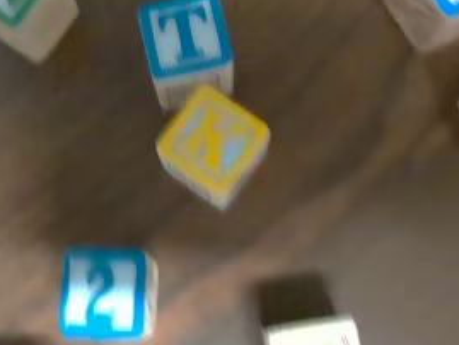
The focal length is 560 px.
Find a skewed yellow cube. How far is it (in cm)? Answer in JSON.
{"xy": [214, 140], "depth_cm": 19.6}
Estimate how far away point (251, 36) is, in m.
0.23
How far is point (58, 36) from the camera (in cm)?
23.6
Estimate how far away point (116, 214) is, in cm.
22.6
